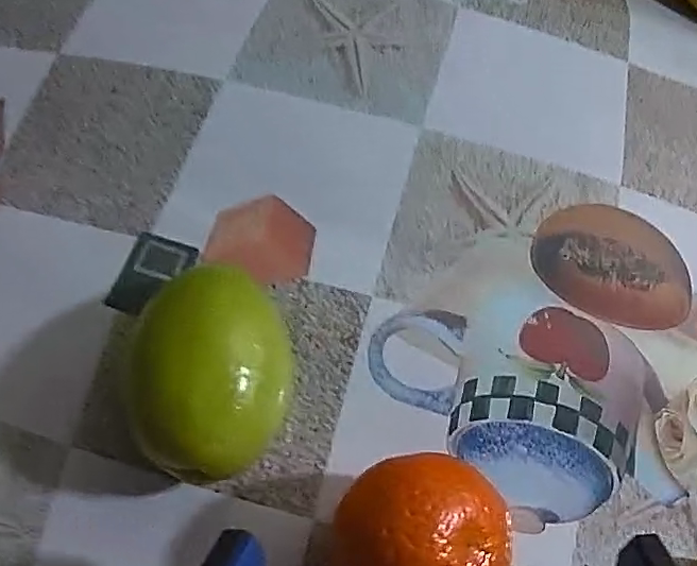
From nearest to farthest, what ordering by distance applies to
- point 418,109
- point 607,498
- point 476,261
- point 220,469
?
1. point 220,469
2. point 607,498
3. point 476,261
4. point 418,109

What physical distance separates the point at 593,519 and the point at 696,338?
0.220 ft

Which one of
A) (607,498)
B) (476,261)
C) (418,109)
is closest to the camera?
(607,498)

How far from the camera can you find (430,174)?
0.197m

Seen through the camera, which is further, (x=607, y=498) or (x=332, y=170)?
(x=332, y=170)

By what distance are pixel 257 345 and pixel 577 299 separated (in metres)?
0.096

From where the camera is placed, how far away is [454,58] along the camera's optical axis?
219 millimetres

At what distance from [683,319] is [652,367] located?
2.2 centimetres

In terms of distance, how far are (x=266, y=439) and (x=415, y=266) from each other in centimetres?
6.9

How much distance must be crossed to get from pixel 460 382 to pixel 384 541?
0.060m

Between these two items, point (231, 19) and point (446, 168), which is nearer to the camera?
point (446, 168)

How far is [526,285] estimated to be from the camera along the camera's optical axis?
0.598 ft

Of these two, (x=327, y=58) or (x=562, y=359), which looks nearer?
(x=562, y=359)

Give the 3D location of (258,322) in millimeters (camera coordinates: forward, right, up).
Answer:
(142, -20, -8)

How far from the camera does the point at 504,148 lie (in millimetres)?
203

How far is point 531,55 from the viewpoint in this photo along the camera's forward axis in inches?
8.75

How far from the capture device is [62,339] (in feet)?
0.557

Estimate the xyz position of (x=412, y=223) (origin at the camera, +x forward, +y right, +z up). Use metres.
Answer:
(0.189, 0.018, 0.017)

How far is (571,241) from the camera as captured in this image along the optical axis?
0.189 meters

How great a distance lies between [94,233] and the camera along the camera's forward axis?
0.185m

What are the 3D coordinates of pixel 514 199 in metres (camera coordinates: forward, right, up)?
(0.195, 0.050, 0.026)

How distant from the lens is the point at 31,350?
168 mm

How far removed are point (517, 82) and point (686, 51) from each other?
0.086m
